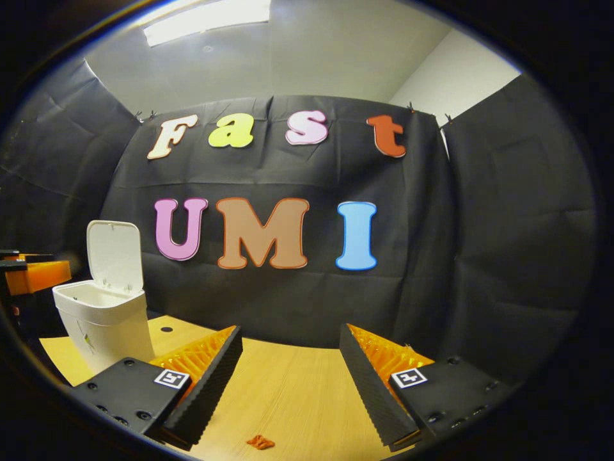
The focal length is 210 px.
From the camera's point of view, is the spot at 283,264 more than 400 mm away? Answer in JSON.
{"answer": true}
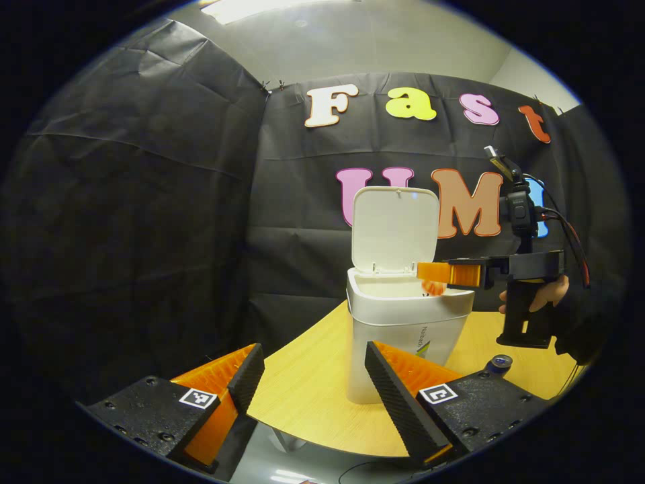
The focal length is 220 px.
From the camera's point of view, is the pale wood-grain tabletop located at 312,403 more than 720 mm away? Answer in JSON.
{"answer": false}
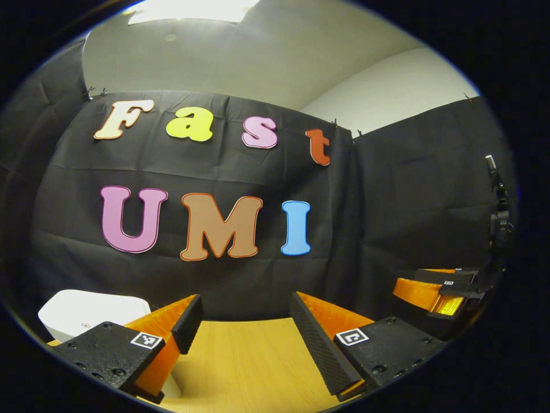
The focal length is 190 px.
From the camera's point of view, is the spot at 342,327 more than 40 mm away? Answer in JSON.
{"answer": true}
